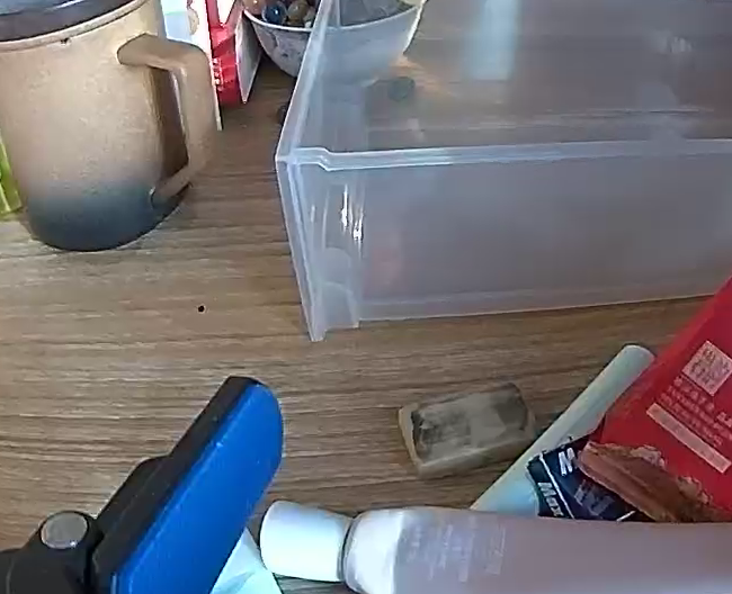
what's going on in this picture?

a blue and black gripper finger reaches over a cluttered wood-grain surface with a mug, a clear plastic bin, a bottle and some red packaging.

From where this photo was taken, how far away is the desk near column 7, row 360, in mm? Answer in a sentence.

I'd estimate 256 millimeters.

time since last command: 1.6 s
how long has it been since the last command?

it's been 1.6 seconds.

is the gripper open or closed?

it looks open, though only one of its fingers is in view.

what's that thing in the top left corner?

a tan mug with a dark base

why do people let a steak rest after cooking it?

resting helps the meat hold on to its juices when you cut it.

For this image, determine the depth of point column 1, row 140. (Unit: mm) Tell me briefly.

Around 267 millimeters.

